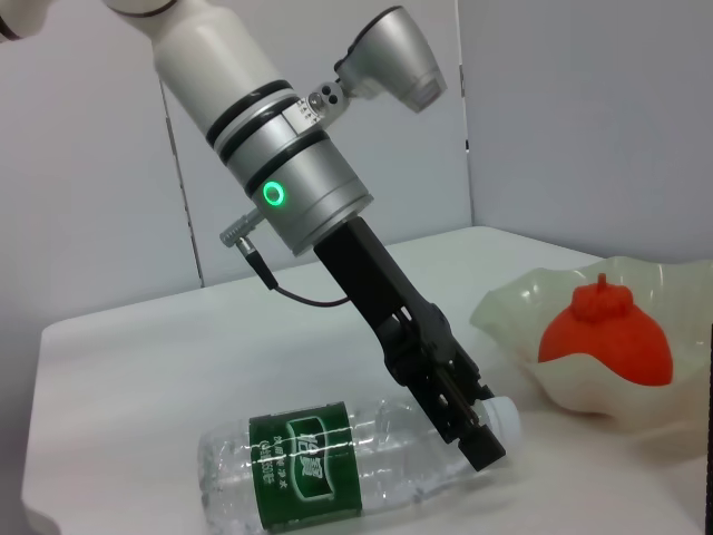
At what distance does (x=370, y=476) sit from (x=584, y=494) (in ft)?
0.383

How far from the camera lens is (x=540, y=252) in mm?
826

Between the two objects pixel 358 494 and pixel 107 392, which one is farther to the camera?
pixel 107 392

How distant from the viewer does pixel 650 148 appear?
2.272 feet

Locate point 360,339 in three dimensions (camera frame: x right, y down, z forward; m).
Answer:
(-0.003, 0.065, 0.623)

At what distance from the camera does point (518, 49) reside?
82.6cm

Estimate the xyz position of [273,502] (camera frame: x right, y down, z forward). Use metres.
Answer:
(-0.047, 0.122, 0.354)

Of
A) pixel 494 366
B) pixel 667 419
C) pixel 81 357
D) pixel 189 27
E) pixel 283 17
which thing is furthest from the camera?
pixel 283 17

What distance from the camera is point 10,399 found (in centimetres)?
78.1

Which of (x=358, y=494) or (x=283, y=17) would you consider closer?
(x=358, y=494)

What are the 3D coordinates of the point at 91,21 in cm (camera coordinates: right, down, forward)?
(-29.0, -26.4, 72.7)

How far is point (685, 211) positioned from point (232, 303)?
0.487m

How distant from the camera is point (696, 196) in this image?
65.7cm

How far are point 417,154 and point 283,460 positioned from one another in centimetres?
63.9

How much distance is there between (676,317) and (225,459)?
0.366 m

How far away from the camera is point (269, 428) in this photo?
1.199 feet

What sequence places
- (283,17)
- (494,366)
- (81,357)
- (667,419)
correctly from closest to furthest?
(667,419)
(494,366)
(81,357)
(283,17)

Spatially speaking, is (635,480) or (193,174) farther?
(193,174)

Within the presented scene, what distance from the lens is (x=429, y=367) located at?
0.342 meters

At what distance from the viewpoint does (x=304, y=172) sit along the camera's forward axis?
0.352 meters

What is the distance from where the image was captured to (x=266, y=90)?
1.171 ft

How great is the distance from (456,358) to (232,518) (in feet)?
0.477

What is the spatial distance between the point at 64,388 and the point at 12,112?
1.042 feet
